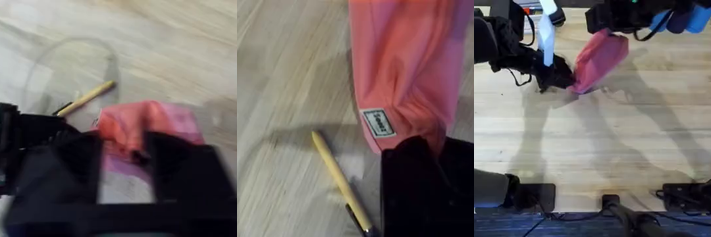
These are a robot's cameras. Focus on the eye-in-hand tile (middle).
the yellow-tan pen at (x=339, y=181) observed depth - 0.25 m
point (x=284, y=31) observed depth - 0.28 m
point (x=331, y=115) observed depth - 0.27 m
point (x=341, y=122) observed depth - 0.26 m
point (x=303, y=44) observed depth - 0.28 m
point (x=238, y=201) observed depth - 0.25 m
